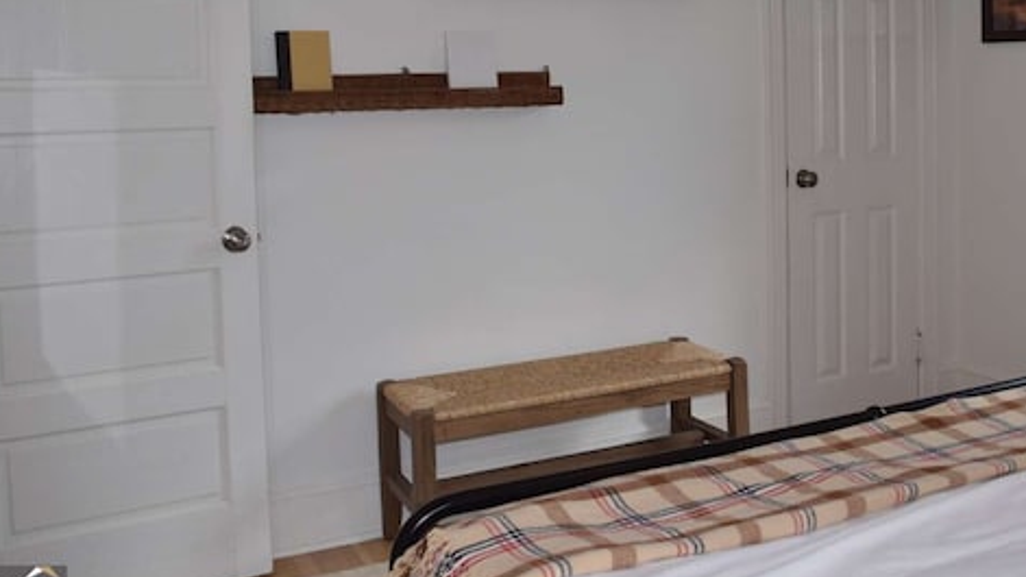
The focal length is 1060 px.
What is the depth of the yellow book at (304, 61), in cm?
307.2
